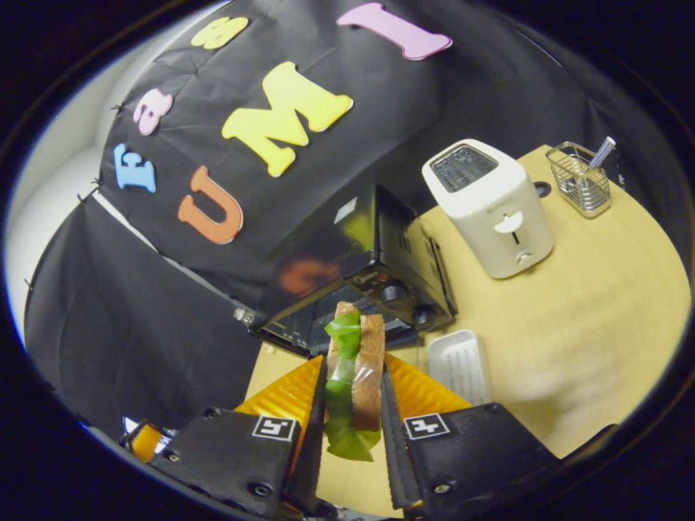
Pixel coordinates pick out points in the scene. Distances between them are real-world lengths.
distance from point <379, 270> to point <316, 179>?
50.7 cm
Which is farther from the spot the photo was taken from, point <462, 135> or point <316, 179>?
Point <316, 179>
Point <497, 174> nearer to the lens than point <347, 326>?
No
How far is point <347, 326> to point <497, 174>?
25.7 cm
Which one is more in the foreground, point <379, 270> or point <388, 199>?
Point <379, 270>
please estimate depth for point <195, 315>
80.3 cm
